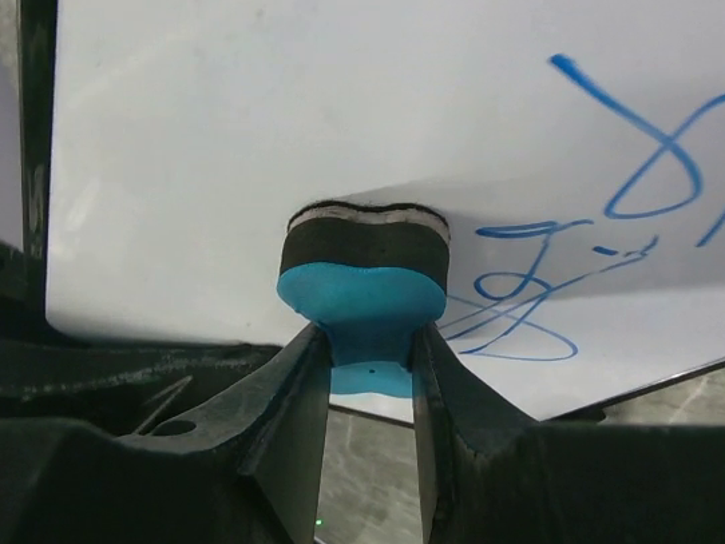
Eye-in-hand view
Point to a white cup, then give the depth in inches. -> No white cup visible.
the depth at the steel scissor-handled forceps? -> Steel scissor-handled forceps not visible.
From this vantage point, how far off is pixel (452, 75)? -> Approximately 3.7 inches.
